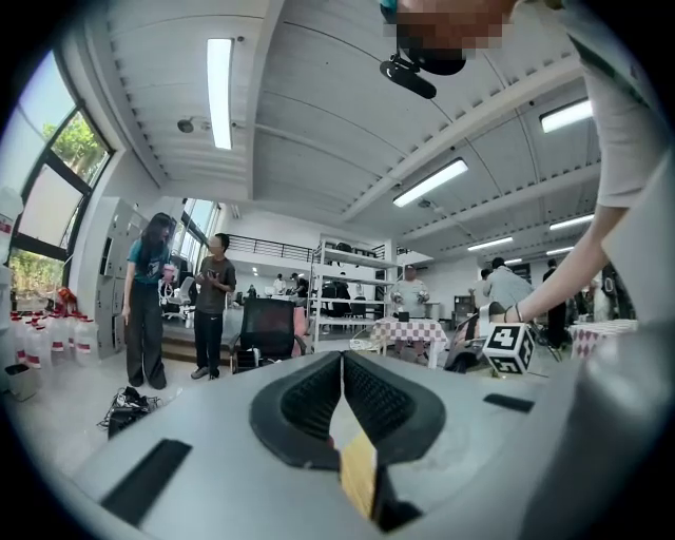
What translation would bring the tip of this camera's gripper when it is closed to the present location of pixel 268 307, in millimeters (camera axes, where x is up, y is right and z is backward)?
(-294, -674, -1309)

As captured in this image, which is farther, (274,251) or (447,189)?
(274,251)

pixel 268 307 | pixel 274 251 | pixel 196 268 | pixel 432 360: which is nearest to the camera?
pixel 268 307

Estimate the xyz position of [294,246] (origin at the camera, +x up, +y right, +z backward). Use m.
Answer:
(1.250, -2.202, -7.784)

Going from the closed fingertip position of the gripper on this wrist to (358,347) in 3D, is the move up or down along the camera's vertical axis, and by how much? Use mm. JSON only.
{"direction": "down", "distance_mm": 858}

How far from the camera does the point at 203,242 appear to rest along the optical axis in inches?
192.86

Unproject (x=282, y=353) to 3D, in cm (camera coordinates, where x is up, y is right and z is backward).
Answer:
(-76.0, -51.6, -131.4)

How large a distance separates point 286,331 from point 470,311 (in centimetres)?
602.4

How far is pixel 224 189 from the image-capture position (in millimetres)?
2322

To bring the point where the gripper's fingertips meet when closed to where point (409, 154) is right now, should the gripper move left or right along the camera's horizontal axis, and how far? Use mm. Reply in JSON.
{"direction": "right", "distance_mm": 923}

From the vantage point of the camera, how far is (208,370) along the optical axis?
4.279 ft

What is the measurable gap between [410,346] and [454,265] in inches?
157.25

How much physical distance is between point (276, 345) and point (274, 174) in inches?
95.40

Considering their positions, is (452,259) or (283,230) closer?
(452,259)

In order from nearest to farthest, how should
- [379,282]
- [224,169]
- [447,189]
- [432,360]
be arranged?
[432,360] < [224,169] < [447,189] < [379,282]

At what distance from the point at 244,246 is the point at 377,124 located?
7.481 m

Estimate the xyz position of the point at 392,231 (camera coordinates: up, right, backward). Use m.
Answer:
(1.059, 1.452, -4.053)

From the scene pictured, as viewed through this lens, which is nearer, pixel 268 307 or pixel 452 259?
pixel 268 307

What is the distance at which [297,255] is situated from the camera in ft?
25.840

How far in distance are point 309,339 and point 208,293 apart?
5.462 ft

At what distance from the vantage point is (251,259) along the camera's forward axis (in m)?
7.021

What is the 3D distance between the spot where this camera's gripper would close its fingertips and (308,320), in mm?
2857

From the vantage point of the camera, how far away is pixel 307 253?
8084 millimetres

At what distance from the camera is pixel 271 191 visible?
2614 millimetres

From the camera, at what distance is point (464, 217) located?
2.705 meters

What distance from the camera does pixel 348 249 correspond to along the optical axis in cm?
303.0

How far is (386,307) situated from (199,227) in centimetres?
652.8
